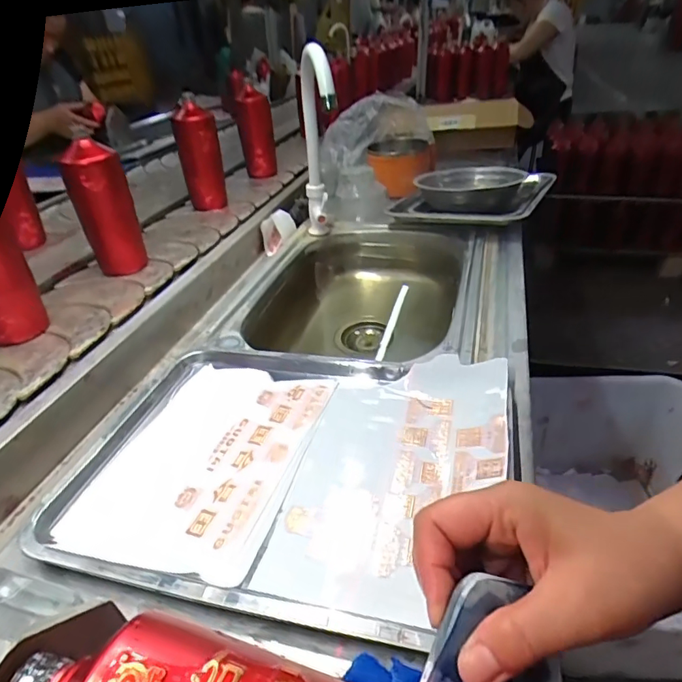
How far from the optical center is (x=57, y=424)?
0.503 metres

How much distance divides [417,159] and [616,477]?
3.024ft

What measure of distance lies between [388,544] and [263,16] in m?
1.809

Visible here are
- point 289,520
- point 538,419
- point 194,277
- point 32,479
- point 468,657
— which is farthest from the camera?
point 538,419

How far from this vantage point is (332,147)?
0.954 m

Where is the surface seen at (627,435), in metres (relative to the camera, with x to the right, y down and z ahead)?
(0.695, 0.229, 1.172)

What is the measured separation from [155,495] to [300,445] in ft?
0.442

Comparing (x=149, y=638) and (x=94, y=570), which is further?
(x=94, y=570)

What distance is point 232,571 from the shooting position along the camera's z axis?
0.356m

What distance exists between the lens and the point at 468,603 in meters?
0.209

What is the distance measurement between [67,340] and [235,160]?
74.2 cm

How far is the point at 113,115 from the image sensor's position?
1421mm

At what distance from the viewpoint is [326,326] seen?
845 mm

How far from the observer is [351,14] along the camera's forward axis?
2.430 m

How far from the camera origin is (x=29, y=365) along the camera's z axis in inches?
22.44

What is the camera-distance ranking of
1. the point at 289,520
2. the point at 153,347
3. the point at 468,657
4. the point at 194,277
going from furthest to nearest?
the point at 194,277 → the point at 153,347 → the point at 289,520 → the point at 468,657

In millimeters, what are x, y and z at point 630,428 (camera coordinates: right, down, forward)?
(698, 212, 1164)

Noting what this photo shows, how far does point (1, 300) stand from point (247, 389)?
1.085 ft

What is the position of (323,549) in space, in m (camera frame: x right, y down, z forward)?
(-0.014, 0.160, 0.369)

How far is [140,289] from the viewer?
702 millimetres

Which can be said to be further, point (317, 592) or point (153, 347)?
point (153, 347)

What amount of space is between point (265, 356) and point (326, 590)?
289 mm

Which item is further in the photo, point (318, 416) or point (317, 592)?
point (318, 416)
